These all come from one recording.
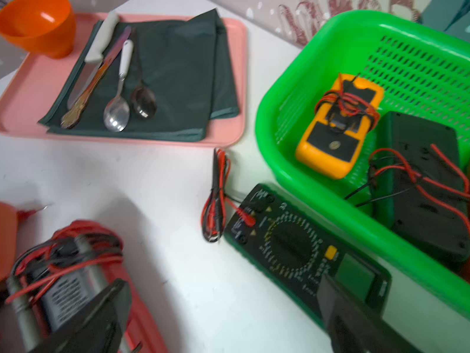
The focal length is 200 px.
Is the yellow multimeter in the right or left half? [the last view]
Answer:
right
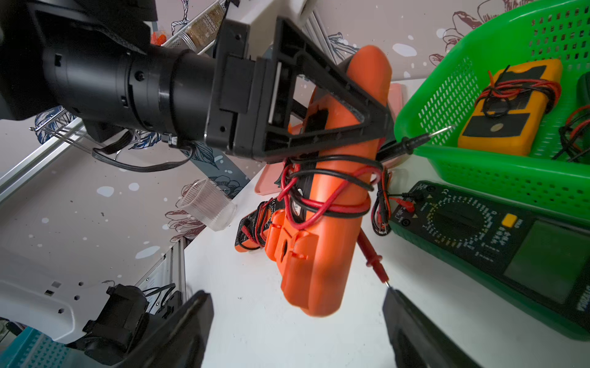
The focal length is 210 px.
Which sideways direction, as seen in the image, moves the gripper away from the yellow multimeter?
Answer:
left
